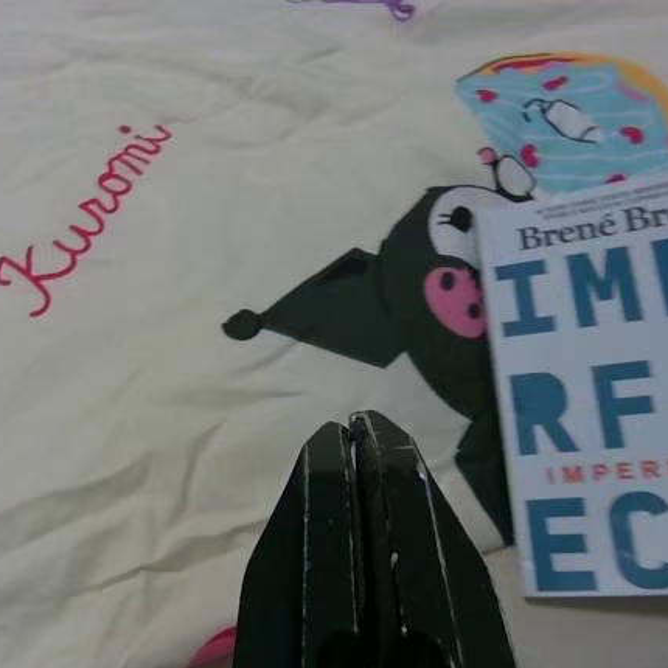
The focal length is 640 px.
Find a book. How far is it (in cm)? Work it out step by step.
Position in the image: (640, 299)
Edges: (638, 179), (646, 593)
Size in the image = √((646 − 638)² + (593 − 179)²) = 414 px
Real size ≈ 19.6 cm
Depth = focal length × real size / size in the image = 640 × 19.6 / 414 = 30.3 cm
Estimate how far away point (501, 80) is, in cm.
38.4
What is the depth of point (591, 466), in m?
0.28
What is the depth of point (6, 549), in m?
0.26
